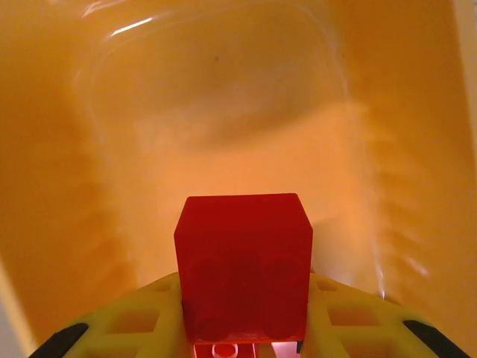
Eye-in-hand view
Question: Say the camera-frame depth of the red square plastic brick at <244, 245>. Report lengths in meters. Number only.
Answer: 0.064

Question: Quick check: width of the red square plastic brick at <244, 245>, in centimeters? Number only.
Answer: 3.0

